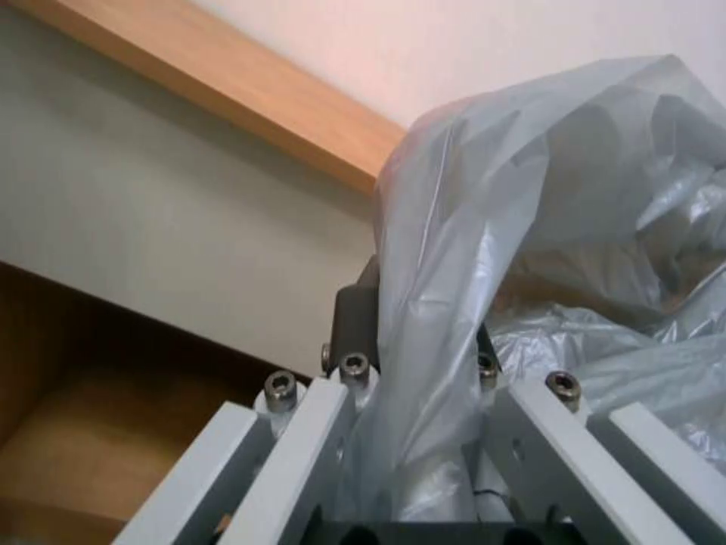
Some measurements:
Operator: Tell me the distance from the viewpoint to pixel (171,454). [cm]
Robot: 47
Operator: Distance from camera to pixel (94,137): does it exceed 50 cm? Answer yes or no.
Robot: No.
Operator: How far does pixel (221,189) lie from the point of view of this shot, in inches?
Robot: 11
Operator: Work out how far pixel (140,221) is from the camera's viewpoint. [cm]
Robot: 27
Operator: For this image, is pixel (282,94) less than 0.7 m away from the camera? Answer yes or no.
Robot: Yes.
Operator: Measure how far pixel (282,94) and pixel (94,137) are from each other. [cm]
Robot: 15
